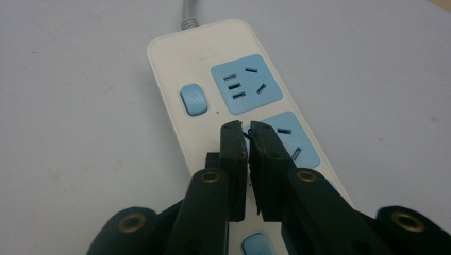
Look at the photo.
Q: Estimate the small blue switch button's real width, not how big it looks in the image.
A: 1.2 centimeters
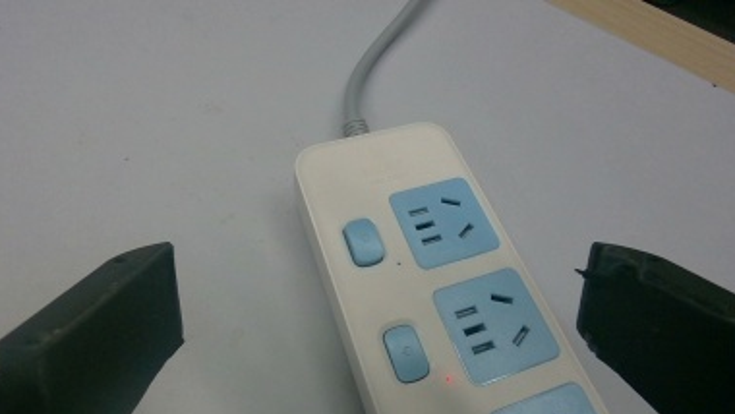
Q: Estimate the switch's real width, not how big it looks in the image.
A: 1.0 centimeters
